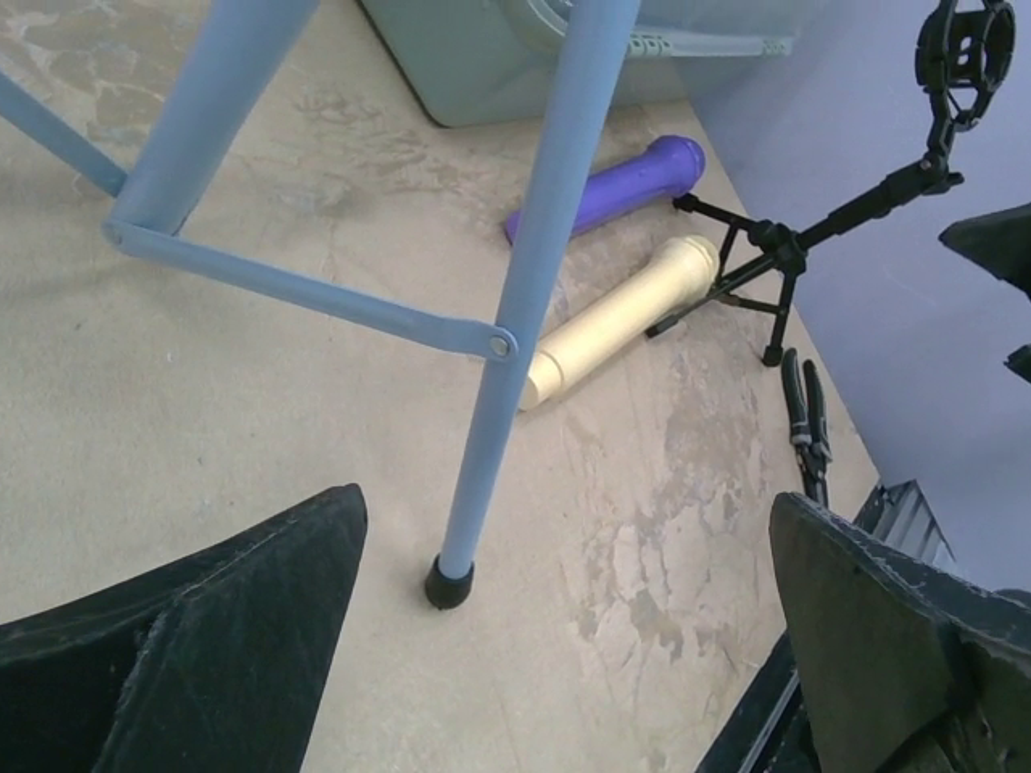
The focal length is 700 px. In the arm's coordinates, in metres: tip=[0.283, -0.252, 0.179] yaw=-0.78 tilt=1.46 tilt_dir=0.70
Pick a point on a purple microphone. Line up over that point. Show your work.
Purple microphone: at (664, 169)
Spot straight below the gripper: (267, 642)
Error right in the image ≈ 0.183 m
Error up in the image ≈ 0.371 m
Image right, in the arm's axes = (cos(yaw), sin(yaw)) = (cos(-0.78), sin(-0.78)) = (0.711, -0.703)
Image up, in the arm's axes = (-sin(yaw), cos(yaw)) = (0.703, 0.711)
Move = error right × image right + error up × image up = 0.183 × (0.711, -0.703) + 0.371 × (0.703, 0.711) = (0.391, 0.135) m
Goal = tip + move = (0.283, -0.252) + (0.391, 0.135) = (0.674, -0.117) m
Length of the move = √(0.391² + 0.135²) = 0.414 m
Lined up already (within 0.02 m)? 0.414 ≥ 0.02, so no
